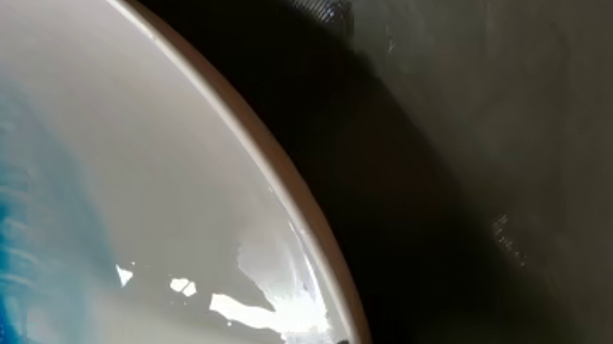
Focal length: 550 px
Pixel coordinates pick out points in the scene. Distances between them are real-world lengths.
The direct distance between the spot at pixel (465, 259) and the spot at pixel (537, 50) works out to 3 centimetres.
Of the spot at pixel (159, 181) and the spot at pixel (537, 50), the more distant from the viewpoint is the spot at pixel (159, 181).
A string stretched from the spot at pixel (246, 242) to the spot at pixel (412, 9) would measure 5 centimetres.
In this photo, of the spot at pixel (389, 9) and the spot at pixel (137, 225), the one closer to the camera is the spot at pixel (389, 9).
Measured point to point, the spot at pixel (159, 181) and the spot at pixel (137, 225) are 1 centimetre apart.
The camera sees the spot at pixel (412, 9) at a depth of 8 centimetres.
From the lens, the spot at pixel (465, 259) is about 9 centimetres away.
